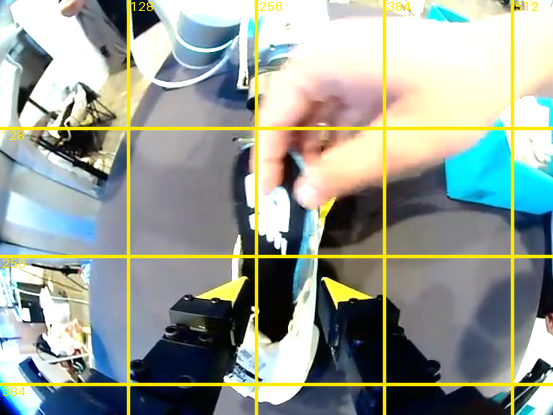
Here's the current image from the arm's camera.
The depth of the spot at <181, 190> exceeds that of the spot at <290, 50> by 5.0 in.
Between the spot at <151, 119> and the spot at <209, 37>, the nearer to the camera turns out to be the spot at <209, 37>.
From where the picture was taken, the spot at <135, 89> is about 63.7 in away.
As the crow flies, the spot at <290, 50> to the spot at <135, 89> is 88.9 in.
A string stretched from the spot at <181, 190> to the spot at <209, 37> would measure 9.3 in.
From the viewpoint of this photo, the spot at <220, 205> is 12.2 in away.
